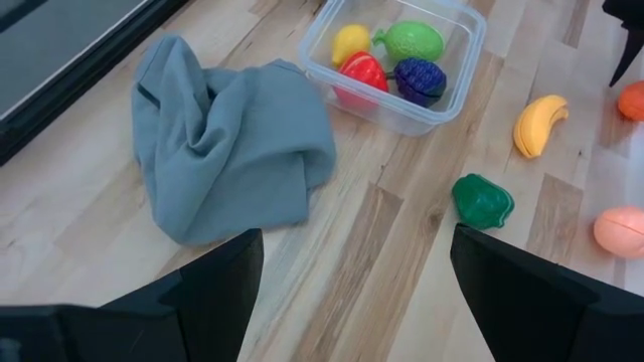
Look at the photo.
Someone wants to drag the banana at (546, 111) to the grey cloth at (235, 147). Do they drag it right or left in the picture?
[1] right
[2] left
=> 2
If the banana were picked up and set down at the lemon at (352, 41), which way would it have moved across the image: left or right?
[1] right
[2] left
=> 2
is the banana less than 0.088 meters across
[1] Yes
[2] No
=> 1
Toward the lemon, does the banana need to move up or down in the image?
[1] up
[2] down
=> 1
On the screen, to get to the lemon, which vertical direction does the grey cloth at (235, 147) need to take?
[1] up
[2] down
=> 1
